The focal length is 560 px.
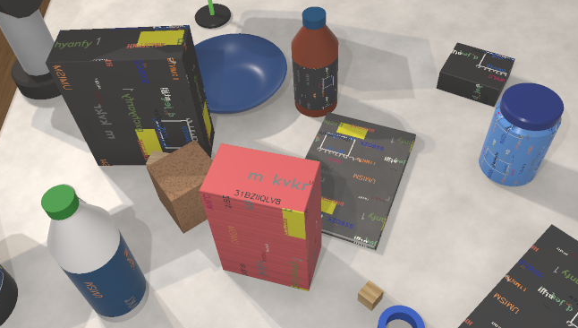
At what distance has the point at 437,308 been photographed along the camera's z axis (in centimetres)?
61.8

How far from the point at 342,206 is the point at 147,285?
0.253 meters

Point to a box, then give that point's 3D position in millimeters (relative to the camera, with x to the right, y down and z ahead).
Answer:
[182, 184], at (-126, 24, 650)

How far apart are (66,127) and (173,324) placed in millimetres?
369

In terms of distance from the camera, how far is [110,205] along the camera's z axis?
0.725 metres

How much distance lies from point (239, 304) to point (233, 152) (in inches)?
7.30

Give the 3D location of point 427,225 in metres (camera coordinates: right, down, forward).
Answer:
(0.167, 0.074, 0.683)

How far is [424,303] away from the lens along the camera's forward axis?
24.52 inches

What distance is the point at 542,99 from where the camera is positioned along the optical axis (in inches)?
25.13

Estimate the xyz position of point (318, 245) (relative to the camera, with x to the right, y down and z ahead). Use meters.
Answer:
(0.033, 0.093, 0.640)

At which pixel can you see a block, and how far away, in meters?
[369, 295], 0.610 meters

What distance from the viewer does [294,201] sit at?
518 millimetres

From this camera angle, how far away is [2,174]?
768 millimetres

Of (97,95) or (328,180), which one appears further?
(328,180)

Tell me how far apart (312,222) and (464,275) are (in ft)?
0.654

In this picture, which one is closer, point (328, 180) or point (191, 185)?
point (191, 185)

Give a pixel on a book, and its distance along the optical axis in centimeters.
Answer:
(358, 176), 72.1 centimeters

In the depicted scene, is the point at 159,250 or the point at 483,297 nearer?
the point at 483,297

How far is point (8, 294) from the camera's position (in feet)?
2.062

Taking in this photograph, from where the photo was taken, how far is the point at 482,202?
2.294ft
